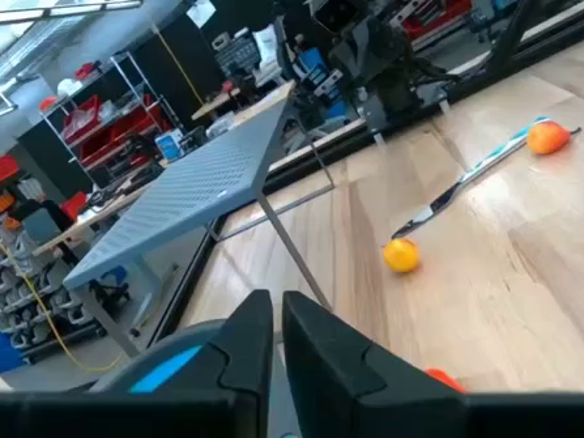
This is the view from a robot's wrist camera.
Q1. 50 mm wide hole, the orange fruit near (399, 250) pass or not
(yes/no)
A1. yes

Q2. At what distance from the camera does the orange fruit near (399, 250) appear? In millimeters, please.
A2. 381

